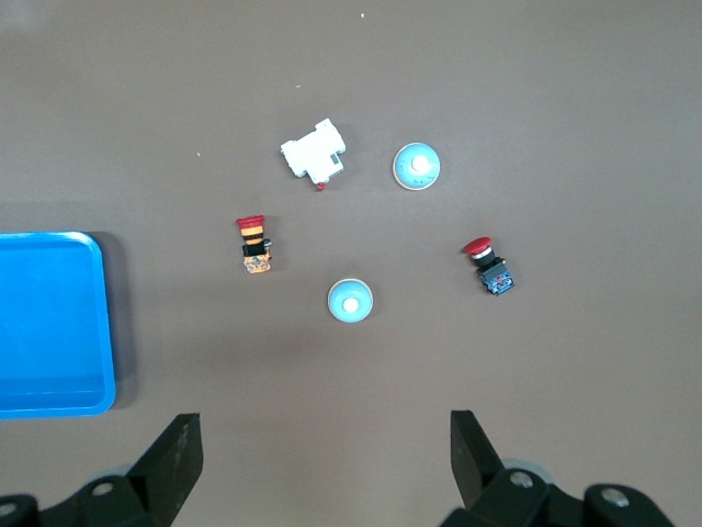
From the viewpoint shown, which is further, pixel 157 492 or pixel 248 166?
pixel 248 166

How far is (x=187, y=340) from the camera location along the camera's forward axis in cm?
61.8

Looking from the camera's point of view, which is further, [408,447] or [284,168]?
[408,447]

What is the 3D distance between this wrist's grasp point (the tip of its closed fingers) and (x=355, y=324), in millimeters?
454

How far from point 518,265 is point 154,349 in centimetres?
54.3

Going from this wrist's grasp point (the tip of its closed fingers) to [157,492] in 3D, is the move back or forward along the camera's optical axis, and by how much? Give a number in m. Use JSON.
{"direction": "back", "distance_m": 0.047}

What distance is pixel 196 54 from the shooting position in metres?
0.57

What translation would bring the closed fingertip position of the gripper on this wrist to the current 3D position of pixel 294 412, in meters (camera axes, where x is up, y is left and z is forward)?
(-0.159, 0.077, 0.468)

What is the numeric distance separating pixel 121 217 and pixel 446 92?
0.49 meters

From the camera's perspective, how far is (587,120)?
58.2 centimetres

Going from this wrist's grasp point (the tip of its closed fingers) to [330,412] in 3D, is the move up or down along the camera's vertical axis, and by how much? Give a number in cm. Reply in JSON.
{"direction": "down", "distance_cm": 15.9}

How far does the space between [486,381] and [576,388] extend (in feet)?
0.45

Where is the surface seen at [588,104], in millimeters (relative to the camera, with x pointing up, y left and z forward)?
(221, -324, 579)

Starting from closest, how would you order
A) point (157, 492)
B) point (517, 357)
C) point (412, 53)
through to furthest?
point (157, 492)
point (412, 53)
point (517, 357)

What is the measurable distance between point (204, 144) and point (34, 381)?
43.3 cm

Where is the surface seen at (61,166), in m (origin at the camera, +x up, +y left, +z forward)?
(0.139, 0.409, 0.589)

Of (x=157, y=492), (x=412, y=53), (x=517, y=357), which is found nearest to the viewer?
(x=157, y=492)

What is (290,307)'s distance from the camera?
61.4 cm

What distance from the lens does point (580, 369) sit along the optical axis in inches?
24.56

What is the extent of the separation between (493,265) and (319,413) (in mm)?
331

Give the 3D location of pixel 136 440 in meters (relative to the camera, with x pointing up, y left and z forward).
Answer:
(-0.265, 0.328, 0.636)

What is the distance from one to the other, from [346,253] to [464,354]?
0.748 ft

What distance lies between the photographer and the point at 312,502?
2.131 feet

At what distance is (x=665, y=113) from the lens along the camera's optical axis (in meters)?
0.58

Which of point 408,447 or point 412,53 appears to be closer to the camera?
point 412,53

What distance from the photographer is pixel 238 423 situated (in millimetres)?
634

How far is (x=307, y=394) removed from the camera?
0.63 meters
